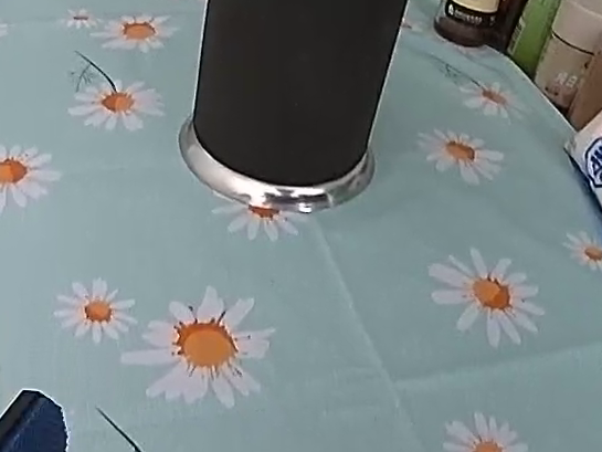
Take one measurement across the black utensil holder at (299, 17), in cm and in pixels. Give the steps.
Actual size ≈ 10.0 cm
Edges: (204, 24), (390, 60)
Size in the image = √((390 − 204)² + (60 − 24)²) = 189 px
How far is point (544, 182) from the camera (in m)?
0.459
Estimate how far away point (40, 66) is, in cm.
44.2
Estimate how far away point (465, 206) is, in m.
0.420
